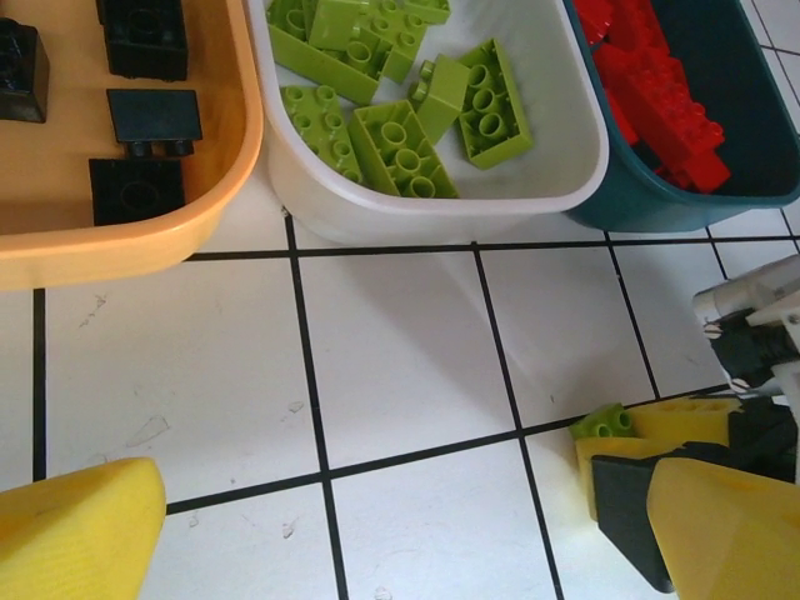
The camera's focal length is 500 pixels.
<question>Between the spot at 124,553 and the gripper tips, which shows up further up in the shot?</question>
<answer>the gripper tips</answer>
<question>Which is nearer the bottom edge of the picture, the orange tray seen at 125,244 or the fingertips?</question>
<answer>the fingertips</answer>
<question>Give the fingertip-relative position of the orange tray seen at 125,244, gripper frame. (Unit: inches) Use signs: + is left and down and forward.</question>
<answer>[+3.2, -0.9, +2.7]</answer>
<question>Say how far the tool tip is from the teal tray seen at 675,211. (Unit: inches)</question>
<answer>9.6</answer>
